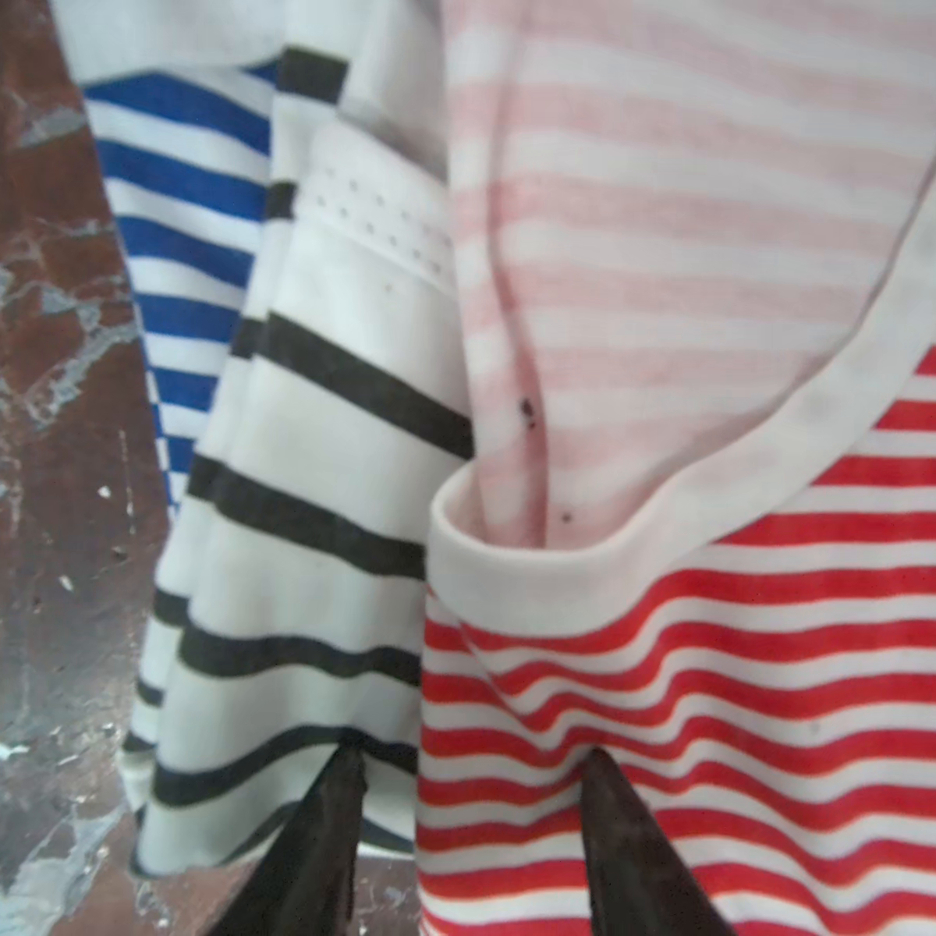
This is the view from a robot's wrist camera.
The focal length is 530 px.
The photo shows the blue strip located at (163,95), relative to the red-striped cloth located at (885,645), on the left.
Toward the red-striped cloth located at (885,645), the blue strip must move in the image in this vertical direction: down.
